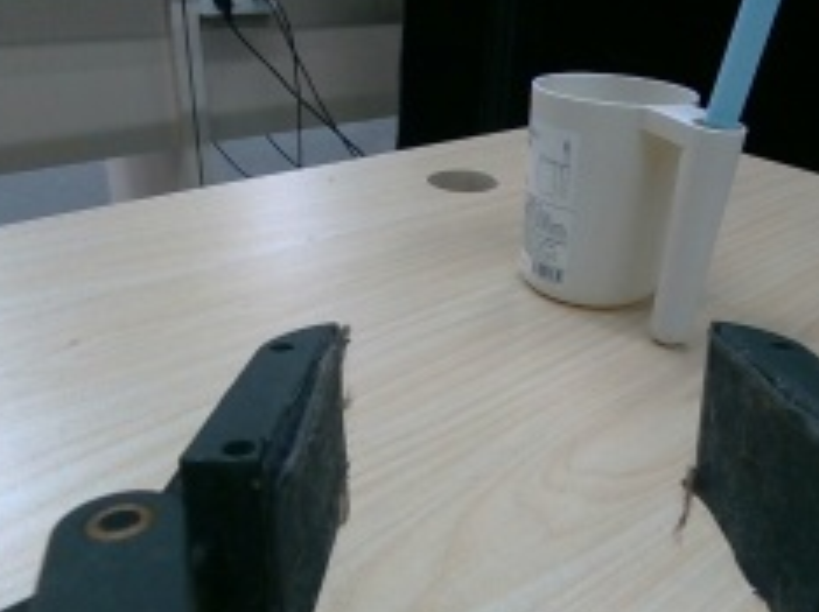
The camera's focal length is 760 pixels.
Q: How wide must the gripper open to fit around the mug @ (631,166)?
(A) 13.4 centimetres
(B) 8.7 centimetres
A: B
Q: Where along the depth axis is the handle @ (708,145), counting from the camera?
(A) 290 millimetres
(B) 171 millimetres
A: A
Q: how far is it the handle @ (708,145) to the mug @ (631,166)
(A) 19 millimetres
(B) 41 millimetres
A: B
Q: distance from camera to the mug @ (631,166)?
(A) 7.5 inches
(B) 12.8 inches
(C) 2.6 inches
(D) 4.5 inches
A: B
